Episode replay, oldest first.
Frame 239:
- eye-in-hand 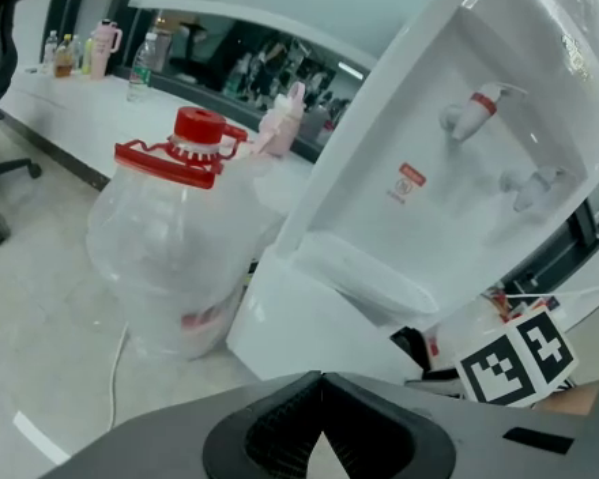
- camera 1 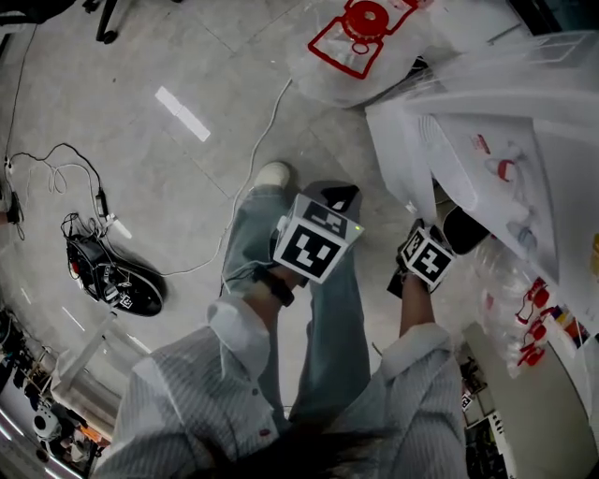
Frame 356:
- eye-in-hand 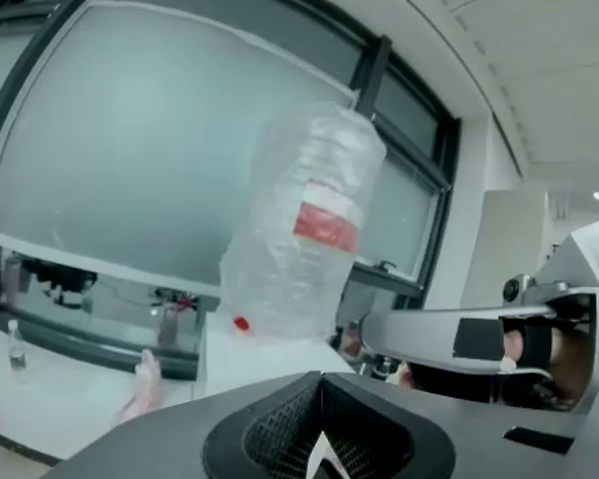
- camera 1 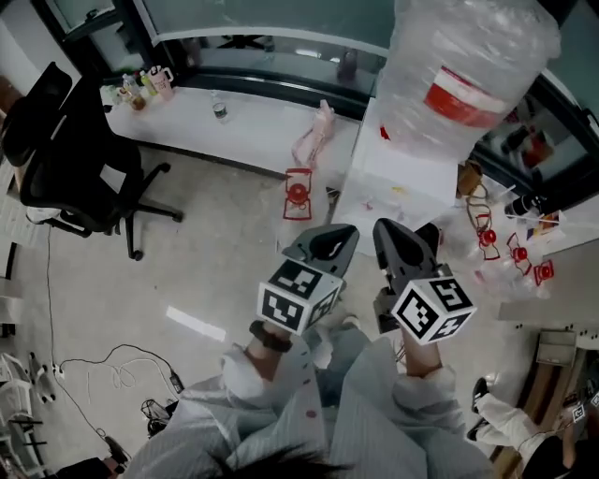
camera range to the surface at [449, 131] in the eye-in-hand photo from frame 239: 17.8 cm
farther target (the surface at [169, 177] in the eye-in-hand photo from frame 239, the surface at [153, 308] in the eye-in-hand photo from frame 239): the surface at [153, 308] in the eye-in-hand photo from frame 239
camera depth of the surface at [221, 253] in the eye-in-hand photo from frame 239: 28.7 cm
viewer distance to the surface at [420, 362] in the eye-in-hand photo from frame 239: 52.1 cm
